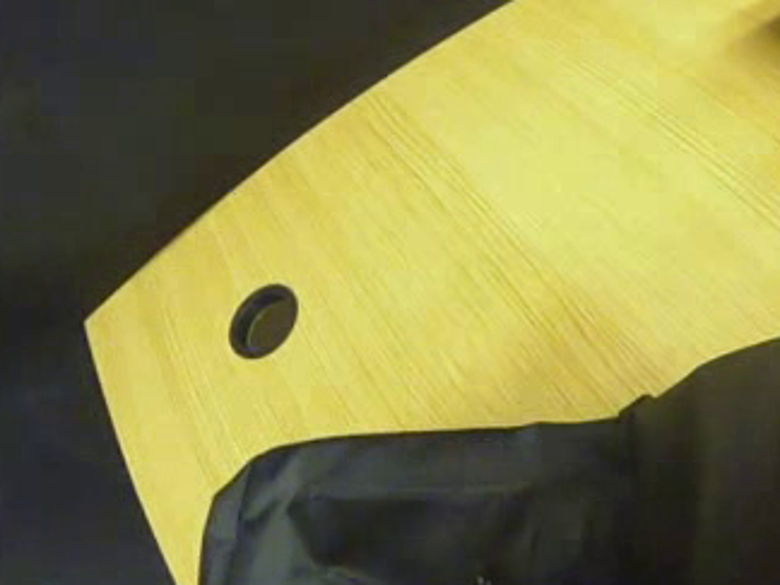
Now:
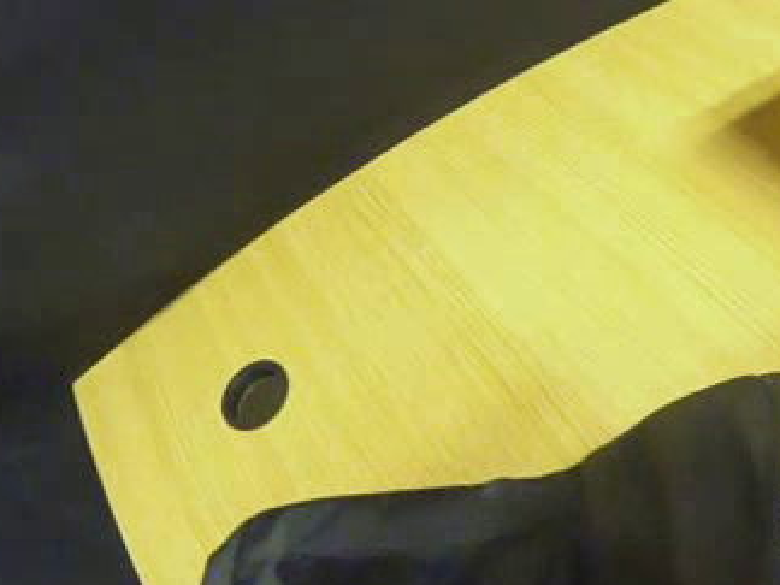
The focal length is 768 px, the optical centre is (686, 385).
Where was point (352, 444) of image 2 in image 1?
[363, 369]
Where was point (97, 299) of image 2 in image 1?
[102, 233]
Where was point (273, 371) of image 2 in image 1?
[282, 296]
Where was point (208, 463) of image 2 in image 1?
[215, 395]
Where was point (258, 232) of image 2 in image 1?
[270, 157]
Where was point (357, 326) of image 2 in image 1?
[370, 245]
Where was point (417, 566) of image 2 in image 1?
[427, 500]
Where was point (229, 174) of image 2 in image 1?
[234, 98]
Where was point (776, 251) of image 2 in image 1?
out of view
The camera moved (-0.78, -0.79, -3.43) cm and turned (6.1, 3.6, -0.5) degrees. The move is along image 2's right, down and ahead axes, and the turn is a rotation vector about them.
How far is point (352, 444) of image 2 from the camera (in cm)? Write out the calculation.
Match in image 1: (363, 369)
Lens distortion: too large to triangulate
Depth by eye ≈ 44.4 cm
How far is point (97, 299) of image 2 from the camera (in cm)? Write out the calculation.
Match in image 1: (102, 233)
Lens distortion: too large to triangulate
Depth by eye ≈ 44.3 cm
